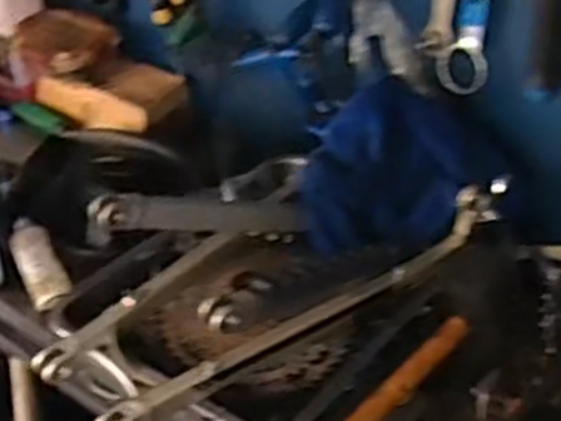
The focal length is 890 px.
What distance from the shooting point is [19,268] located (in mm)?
966

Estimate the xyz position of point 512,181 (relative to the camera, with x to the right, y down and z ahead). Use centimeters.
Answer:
(23.9, -2.9, 91.1)

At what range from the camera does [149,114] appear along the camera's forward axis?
120.3cm

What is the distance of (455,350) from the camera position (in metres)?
0.836

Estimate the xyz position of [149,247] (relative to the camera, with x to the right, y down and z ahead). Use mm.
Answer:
(-135, 40, 928)

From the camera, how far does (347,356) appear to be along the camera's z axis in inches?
31.85

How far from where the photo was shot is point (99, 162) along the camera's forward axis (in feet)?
3.699

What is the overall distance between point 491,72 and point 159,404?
47.5cm

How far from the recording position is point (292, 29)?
0.912m

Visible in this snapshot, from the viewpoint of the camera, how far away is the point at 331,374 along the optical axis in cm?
79.9

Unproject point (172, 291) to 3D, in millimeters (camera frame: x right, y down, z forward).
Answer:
(-99, 75, 820)

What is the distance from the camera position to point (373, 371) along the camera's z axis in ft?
2.679

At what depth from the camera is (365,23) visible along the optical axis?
101.4cm

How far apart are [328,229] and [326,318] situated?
110 millimetres
